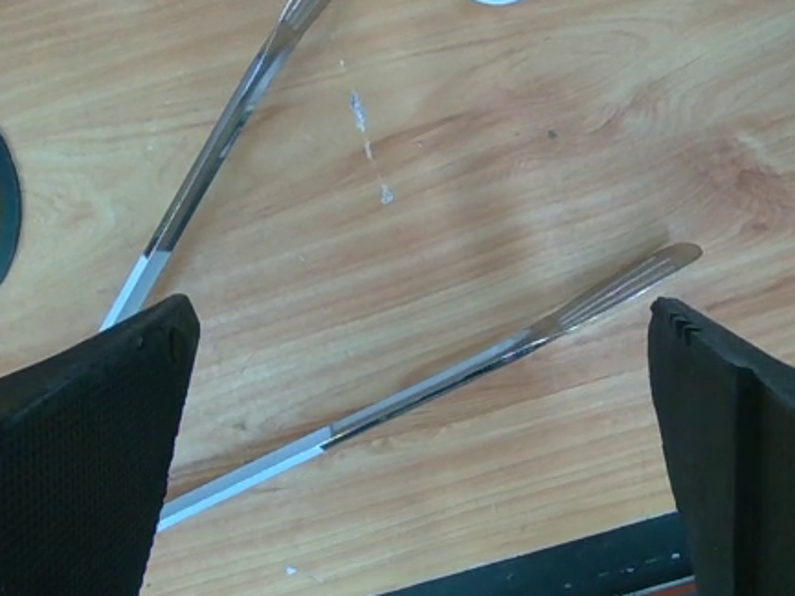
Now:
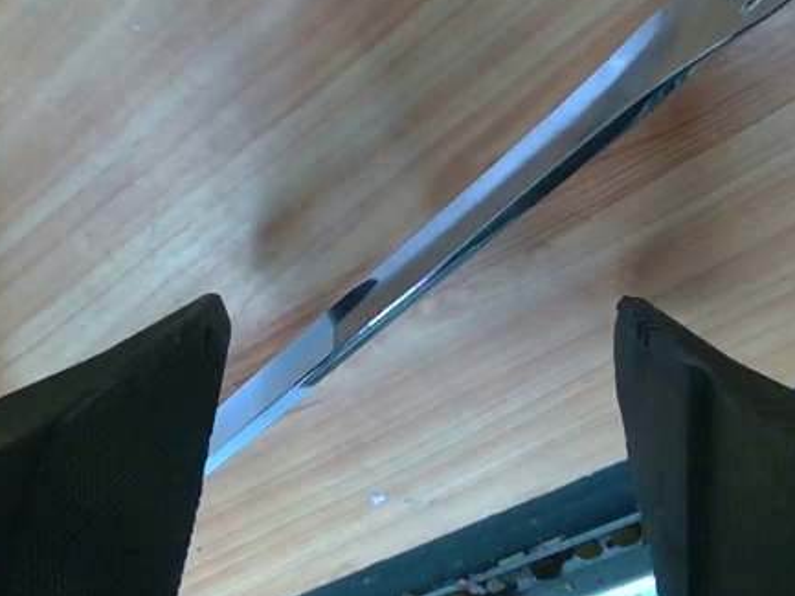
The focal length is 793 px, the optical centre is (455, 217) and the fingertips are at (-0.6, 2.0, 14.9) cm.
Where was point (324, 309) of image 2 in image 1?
[321, 428]
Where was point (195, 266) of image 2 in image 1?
[263, 382]
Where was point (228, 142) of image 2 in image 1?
[317, 324]
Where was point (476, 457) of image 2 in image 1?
[364, 552]
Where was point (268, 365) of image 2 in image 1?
[267, 455]
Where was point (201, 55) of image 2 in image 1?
[325, 280]
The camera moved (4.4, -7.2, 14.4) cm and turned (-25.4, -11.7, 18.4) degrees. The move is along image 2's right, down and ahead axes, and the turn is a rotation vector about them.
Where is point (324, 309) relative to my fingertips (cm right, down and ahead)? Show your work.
In image 1: (321, 428)
Lens distortion: small
With the camera's turn undone = (321, 428) rotated by (25.4, 11.7, -18.4) degrees = (500, 79)
Disparity in y = 79 − 309 = -230 px
Pixels from centre = 79 − 217 = -138 px
Depth = (focal length × move down − pixels from centre × move ahead) / disparity = (793 × (-7.2) − (-138) × 14.4) / (-230) = (-5709.6 − (-1987.2)) / (-230) = -3722.4 / (-230) = 16.2 cm
Right of the camera = (x − centre x) × depth / focal length = (324 − 455) × 16.2 / 793 = -2.7 cm
Down from the camera = (y − centre y) × depth / focal length = (309 − 217) × 16.2 / 793 = 1.9 cm
From the fingertips = (right, down, depth) − fingertips = (-2.7, 1.9, 16.2) − (-0.6, 2.0, 14.9) = (-2.1, -0.1, 1.3) cm
Would the fingertips close on that exact spot? maybe
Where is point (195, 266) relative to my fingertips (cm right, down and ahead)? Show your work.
In image 1: (263, 382)
Lens distortion: small
With the camera's turn undone = (263, 382) rotated by (25.4, 11.7, -18.4) degrees = (432, 55)
Disparity in x = 432 − 195 = 237 px
Pixels from centre = 432 − 455 = -23 px
Depth = (focal length × move right − pixels from centre × move ahead) / disparity = (793 × 4.4 − (-23) × 14.4) / 237 = (3489.2 − (-331.2)) / 237 = 3820.4 / 237 = 16.1 cm
Right of the camera = (x − centre x) × depth / focal length = (195 − 455) × 16.1 / 793 = -5.3 cm
Down from the camera = (y − centre y) × depth / focal length = (266 − 217) × 16.1 / 793 = 1.0 cm
From the fingertips = (right, down, depth) − fingertips = (-5.3, 1.0, 16.1) − (-0.6, 2.0, 14.9) = (-4.7, -1.0, 1.2) cm
Would the fingertips close on that exact spot? maybe
